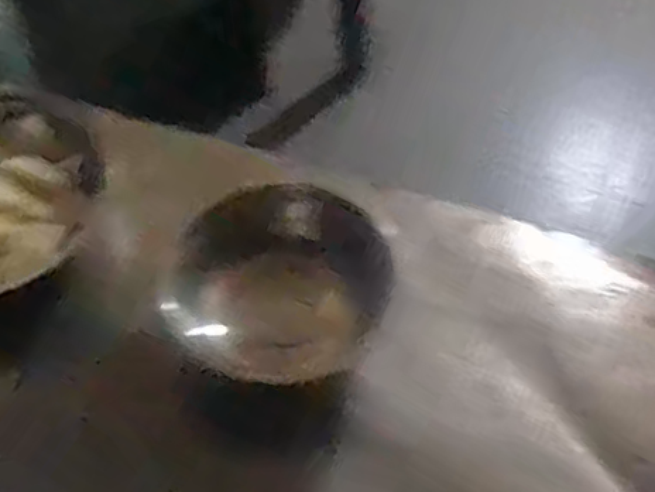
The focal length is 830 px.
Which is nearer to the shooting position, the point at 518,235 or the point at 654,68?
the point at 518,235

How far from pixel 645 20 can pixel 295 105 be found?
0.821 meters

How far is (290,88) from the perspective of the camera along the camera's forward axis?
6.169 feet

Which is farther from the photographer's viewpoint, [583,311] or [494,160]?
[494,160]

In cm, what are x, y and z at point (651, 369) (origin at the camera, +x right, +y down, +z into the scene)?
(29.9, 11.4, 77.5)

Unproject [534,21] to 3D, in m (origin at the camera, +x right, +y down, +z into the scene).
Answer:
(0.481, -0.520, 1.944)

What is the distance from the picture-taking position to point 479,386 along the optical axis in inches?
28.64

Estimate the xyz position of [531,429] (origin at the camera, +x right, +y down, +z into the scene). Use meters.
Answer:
(0.172, 0.154, 0.705)

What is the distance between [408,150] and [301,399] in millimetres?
1304

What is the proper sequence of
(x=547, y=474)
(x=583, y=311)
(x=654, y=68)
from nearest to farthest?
(x=547, y=474) → (x=583, y=311) → (x=654, y=68)

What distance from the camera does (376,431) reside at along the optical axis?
73.2 cm

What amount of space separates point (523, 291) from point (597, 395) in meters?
0.118

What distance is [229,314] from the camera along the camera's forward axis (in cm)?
76.0

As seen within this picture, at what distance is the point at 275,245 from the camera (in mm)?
798

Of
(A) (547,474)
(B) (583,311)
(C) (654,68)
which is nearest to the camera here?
(A) (547,474)

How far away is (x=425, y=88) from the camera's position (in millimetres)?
1968

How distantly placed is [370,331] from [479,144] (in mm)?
1335

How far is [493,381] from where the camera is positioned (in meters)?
0.734

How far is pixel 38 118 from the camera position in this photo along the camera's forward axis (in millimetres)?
895

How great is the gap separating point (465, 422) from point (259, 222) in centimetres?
26.3

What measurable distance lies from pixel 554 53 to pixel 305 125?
604 mm

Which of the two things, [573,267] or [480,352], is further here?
[573,267]

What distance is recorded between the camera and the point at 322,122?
190.7cm
